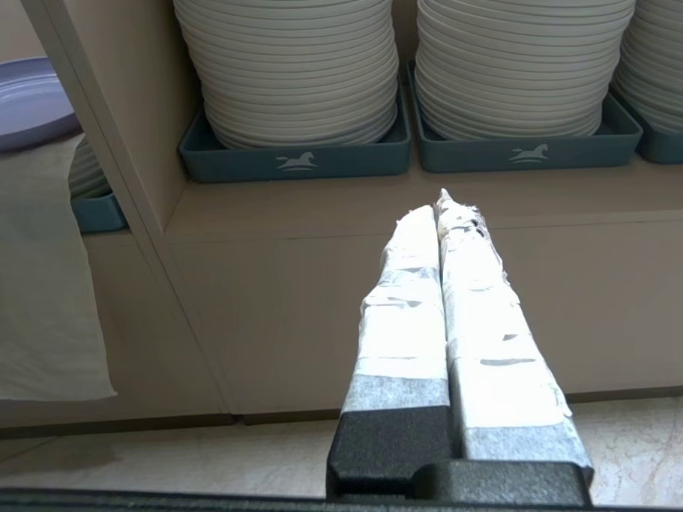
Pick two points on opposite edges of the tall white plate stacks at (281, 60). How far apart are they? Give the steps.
True size ≈ 22.4 cm
Endpoints: (192, 60), (397, 60)
Size in pixels = 397 − 192 = 205 px
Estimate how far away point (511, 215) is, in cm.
50.0
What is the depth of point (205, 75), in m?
0.516
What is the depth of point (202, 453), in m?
0.735
